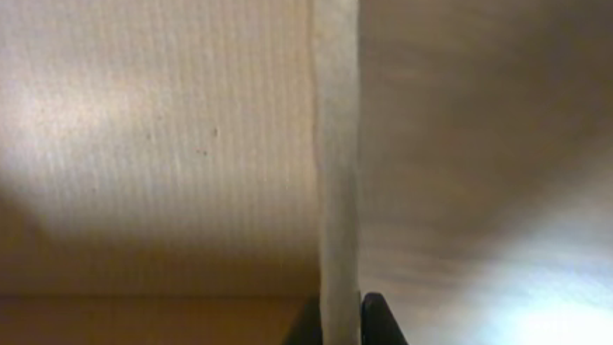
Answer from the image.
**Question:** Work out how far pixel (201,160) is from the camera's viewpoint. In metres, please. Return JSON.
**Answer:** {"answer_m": 0.163}

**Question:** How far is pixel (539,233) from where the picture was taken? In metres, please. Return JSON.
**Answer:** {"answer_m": 0.307}

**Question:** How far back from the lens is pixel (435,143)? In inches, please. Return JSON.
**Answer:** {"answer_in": 11.8}

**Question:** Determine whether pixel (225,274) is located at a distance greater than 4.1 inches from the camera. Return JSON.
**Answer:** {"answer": true}

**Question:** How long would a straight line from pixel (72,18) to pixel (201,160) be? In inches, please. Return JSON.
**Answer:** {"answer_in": 2.4}

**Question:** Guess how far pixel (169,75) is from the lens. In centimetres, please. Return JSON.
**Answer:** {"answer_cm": 15.5}

